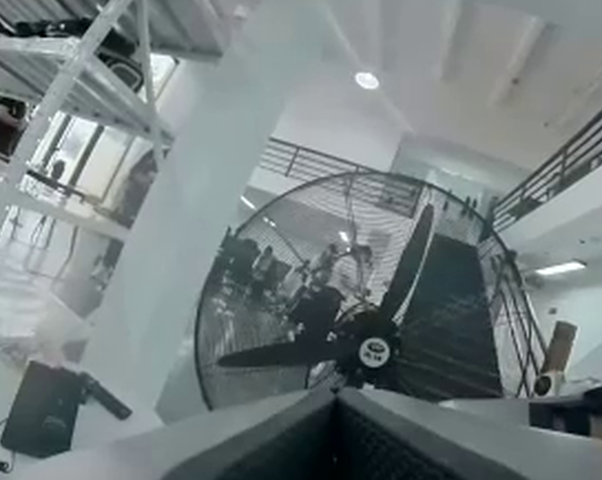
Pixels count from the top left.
(1) Which of the point at x=180, y=240 and the point at x=335, y=377 is at the greater distance from the camera?
Solution: The point at x=180, y=240
(2) Ranking the point at x=569, y=215 and the point at x=279, y=60 by distance from the camera, which comes out farther?
Solution: The point at x=569, y=215
(3) Farther one, the point at x=379, y=209 or the point at x=596, y=136?
Solution: The point at x=596, y=136
(4) depth from camera for the point at x=268, y=96
In mm, please. A rough figure will do.
Solution: 1195 millimetres
(5) Please give distance of the point at x=268, y=96 from the point at x=335, y=377. In mm, please. A rough figure will do.
Solution: 995 millimetres
(6) Now find how far the point at x=596, y=136 is from the point at x=180, y=240. In mm, please. A rough figure will do.
Solution: 4199 millimetres
(7) How far is the point at x=379, y=209 located from the point at x=279, y=60? In mm, please. A rough figure will do.
Solution: 779 millimetres
